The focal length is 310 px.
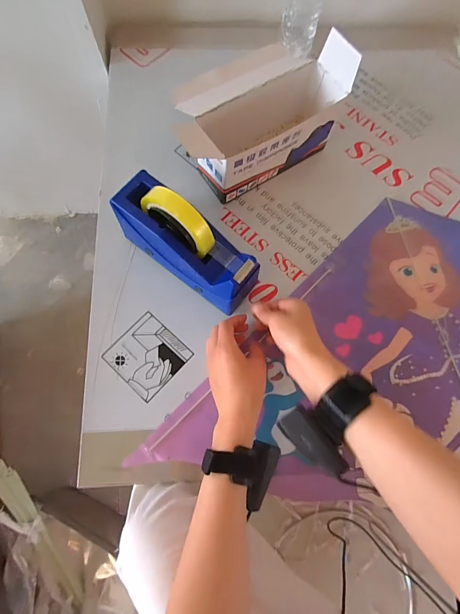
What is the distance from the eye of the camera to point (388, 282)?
1.567 ft

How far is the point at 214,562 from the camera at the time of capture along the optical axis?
0.936 feet

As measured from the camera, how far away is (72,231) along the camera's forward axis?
3.249 feet

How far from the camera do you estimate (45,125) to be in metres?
0.828

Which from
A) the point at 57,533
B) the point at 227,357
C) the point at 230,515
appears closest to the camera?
the point at 230,515

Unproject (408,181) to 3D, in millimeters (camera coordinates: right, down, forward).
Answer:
(306, -216, 538)

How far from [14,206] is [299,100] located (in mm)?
862

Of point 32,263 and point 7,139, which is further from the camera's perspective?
point 32,263

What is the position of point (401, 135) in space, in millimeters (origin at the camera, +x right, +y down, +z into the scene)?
(309, -309, 565)

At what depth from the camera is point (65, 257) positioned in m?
0.979

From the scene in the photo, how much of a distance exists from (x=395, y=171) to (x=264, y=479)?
527 millimetres

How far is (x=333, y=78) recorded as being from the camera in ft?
1.480

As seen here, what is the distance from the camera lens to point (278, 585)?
35.2 centimetres

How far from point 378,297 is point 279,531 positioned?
0.674 m

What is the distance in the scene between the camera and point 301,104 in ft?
1.700

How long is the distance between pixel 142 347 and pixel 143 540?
223mm

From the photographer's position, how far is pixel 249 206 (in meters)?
0.508

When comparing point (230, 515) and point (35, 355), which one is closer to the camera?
point (230, 515)

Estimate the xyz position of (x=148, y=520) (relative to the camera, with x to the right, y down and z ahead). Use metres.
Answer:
(-0.090, 0.234, 0.345)

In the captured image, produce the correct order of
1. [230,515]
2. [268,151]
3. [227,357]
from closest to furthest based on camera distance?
[230,515] → [227,357] → [268,151]

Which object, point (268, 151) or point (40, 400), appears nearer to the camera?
point (268, 151)

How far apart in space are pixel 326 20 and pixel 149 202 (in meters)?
0.560

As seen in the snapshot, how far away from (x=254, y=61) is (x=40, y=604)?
3.609ft
